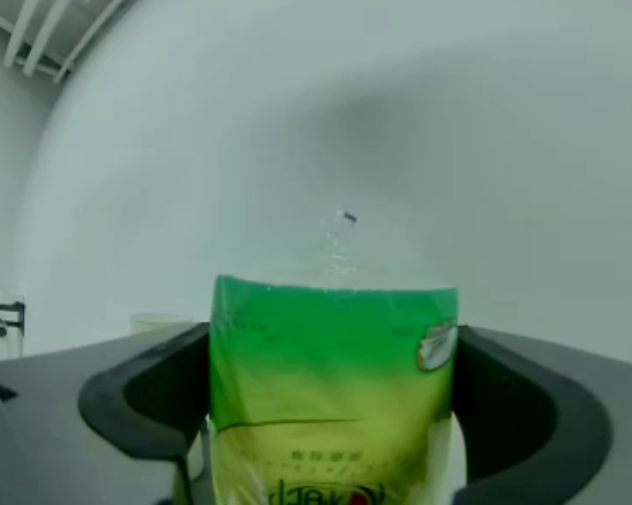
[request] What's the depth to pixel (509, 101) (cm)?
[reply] roughly 13.0 cm
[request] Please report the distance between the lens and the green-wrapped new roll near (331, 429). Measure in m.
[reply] roughly 0.079 m
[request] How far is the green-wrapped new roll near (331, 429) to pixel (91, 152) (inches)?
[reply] roughly 25.0 in
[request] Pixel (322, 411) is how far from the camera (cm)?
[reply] roughly 8.0 cm
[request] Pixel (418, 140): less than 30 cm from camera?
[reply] yes
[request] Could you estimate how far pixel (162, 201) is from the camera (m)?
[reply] roughly 0.265 m
